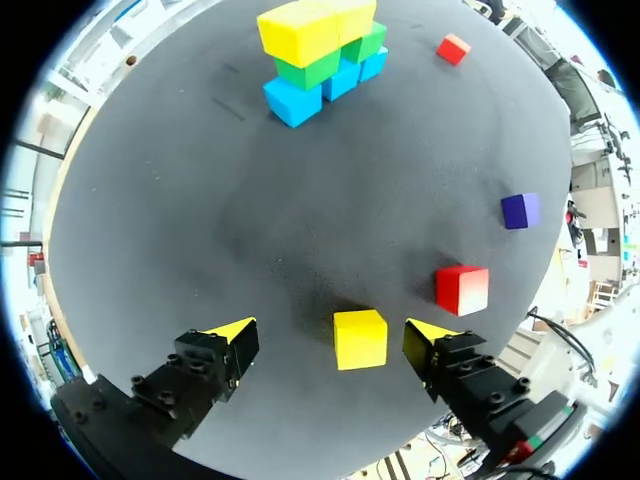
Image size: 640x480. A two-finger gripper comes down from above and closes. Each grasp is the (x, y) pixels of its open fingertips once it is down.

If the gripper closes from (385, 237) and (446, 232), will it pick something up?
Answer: No

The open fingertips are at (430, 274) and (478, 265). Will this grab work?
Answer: Yes

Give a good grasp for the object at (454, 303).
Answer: [[420, 294], [483, 266]]

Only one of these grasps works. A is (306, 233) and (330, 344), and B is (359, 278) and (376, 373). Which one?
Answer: B

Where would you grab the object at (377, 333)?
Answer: [[317, 335], [393, 328]]

